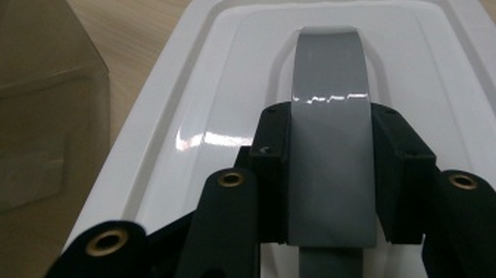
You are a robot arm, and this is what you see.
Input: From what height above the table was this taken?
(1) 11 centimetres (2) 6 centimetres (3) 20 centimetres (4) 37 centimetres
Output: 3
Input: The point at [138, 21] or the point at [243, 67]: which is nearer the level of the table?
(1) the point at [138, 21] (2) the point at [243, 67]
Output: 1
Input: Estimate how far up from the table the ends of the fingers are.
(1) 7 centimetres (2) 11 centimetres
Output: 2
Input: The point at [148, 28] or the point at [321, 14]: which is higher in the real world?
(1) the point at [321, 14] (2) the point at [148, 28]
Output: 1
